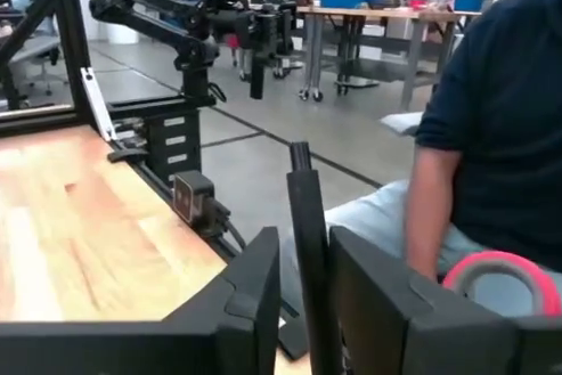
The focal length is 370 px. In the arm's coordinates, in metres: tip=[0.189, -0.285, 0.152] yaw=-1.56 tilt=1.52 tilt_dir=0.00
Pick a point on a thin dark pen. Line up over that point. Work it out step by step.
Thin dark pen: at (304, 227)
Going straight down, the gripper lands at: (301, 237)
Error right in the picture: about 0.001 m
Error up in the picture: about -0.001 m
Picture right, in the arm's axes = (cos(yaw), sin(yaw)) = (cos(-1.56), sin(-1.56)) = (0.011, -1.000)
Picture up, in the arm's axes = (-sin(yaw), cos(yaw)) = (1.000, 0.011)
Move = error right * picture right + error up * picture up = 0.001 * (0.011, -1.000) + (-0.001) * (1.000, 0.011) = (-0.001, -0.001) m
Target = tip + move = (0.189, -0.285) + (-0.001, -0.001) = (0.188, -0.286) m
Distance to move = sqrt((-0.001)^2 + (-0.001)^2) = 0.001 m
Lined up before moving (within 0.02 m)? 0.001 < 0.02, so yes
